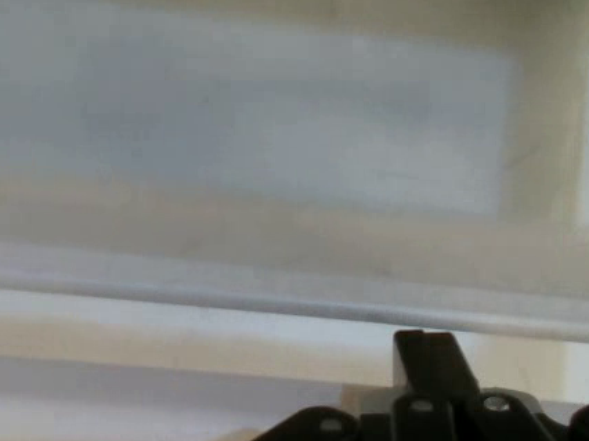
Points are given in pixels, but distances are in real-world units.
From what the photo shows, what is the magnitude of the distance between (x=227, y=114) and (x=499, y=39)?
0.454 feet

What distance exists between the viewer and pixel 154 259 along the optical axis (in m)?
0.350

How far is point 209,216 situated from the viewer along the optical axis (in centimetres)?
36.0

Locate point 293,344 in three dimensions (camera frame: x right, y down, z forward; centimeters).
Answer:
(0.0, 5.2, 35.0)

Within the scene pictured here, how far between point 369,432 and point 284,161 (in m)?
0.246

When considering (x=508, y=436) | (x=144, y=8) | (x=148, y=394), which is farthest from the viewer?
(x=144, y=8)

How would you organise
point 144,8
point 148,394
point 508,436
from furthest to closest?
point 144,8 → point 148,394 → point 508,436

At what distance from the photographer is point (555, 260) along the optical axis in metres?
0.379

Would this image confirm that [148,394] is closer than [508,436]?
No

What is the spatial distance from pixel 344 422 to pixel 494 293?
0.250 meters

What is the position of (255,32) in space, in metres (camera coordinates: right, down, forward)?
(-0.018, -0.087, 0.388)

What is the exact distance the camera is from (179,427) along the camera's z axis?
1.094 ft

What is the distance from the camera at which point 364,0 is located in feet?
1.319

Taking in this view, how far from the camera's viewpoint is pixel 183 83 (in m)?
0.376

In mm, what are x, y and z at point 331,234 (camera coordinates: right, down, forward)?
(16, 6, 366)

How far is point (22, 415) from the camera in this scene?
325 millimetres

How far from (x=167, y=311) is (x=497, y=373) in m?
0.143

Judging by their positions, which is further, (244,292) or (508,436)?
(244,292)

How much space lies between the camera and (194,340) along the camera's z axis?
34.4 centimetres

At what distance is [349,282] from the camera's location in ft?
1.182

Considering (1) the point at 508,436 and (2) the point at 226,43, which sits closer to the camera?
(1) the point at 508,436

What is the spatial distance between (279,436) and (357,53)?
0.290 m

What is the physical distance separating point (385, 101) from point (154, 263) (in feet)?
0.428
